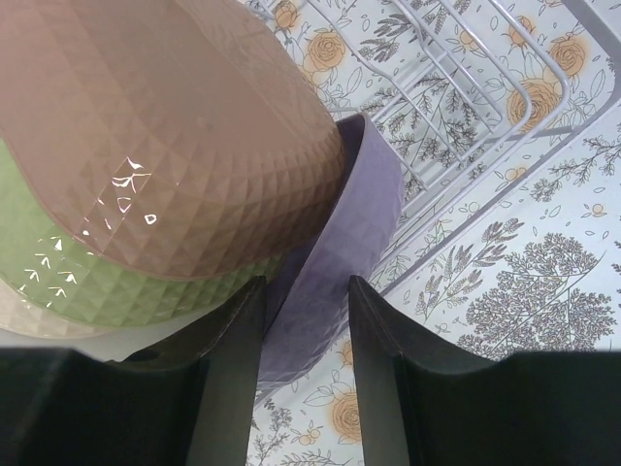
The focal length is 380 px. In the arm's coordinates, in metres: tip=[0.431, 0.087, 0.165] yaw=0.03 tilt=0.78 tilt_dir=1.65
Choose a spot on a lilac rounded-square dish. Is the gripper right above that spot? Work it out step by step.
Lilac rounded-square dish: at (352, 242)
Where the gripper would land: (307, 286)
Gap right in the image ~ 0.018 m
Gap up in the image ~ 0.017 m
Image right, in the arm's axes = (cos(yaw), sin(yaw)) = (cos(0.03), sin(0.03)) = (1.000, 0.030)
Image up, in the arm's axes = (-sin(yaw), cos(yaw)) = (-0.030, 1.000)
Move = gap right * image right + gap up * image up = 0.018 * (1.000, 0.030) + 0.017 * (-0.030, 1.000) = (0.017, 0.018) m
Goal = tip + move = (0.431, 0.087) + (0.017, 0.018) = (0.448, 0.105) m
Distance to move = sqrt(0.017**2 + 0.018**2) = 0.025 m
Lined up (within 0.02 m)? 0.025 >= 0.02, so no
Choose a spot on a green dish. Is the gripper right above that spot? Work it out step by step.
Green dish: at (59, 276)
Where the gripper would land: (307, 286)
Gap right in the image ~ -0.077 m
Gap up in the image ~ 0.010 m
Image right, in the arm's axes = (cos(yaw), sin(yaw)) = (cos(0.03), sin(0.03)) = (1.000, 0.030)
Image up, in the arm's axes = (-sin(yaw), cos(yaw)) = (-0.030, 1.000)
Move = gap right * image right + gap up * image up = -0.077 * (1.000, 0.030) + 0.010 * (-0.030, 1.000) = (-0.077, 0.008) m
Goal = tip + move = (0.431, 0.087) + (-0.077, 0.008) = (0.354, 0.095) m
Distance to move = sqrt((-0.077)**2 + 0.008**2) = 0.077 m
Lined up (within 0.02 m)? 0.077 >= 0.02, so no
